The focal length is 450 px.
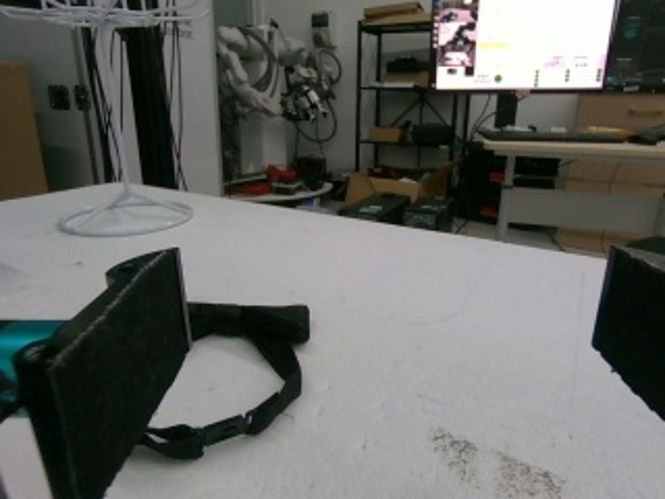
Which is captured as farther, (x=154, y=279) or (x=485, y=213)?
(x=485, y=213)

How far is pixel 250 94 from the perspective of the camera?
8.865 ft

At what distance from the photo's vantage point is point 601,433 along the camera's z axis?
184 millimetres

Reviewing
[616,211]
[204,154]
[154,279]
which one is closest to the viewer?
[154,279]

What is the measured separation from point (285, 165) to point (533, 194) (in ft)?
6.30

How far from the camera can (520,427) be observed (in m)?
0.19

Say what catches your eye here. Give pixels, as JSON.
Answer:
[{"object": "black bow tie", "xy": [275, 325]}]

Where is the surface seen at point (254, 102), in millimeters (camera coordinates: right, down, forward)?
(-469, -886, 2734)

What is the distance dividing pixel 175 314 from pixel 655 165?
2503mm

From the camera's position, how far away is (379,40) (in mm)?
3063

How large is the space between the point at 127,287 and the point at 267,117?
2958mm

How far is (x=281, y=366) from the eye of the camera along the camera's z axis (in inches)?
8.78

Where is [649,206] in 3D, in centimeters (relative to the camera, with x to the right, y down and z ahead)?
(114.7, -15.4, 159.5)

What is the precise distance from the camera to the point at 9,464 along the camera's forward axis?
17.1 cm

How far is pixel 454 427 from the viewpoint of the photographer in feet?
0.62

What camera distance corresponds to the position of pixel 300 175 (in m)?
3.16

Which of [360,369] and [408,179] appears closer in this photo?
[360,369]

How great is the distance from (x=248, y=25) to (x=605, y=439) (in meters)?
3.29
